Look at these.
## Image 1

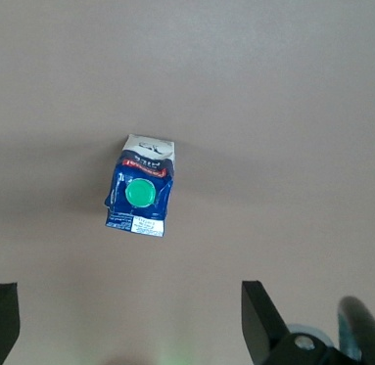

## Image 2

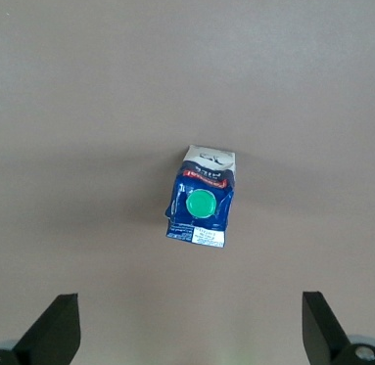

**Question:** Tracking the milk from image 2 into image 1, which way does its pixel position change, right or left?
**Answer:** left

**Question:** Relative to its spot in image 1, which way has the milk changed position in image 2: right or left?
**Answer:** right

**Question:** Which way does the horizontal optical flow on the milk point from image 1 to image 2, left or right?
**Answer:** right

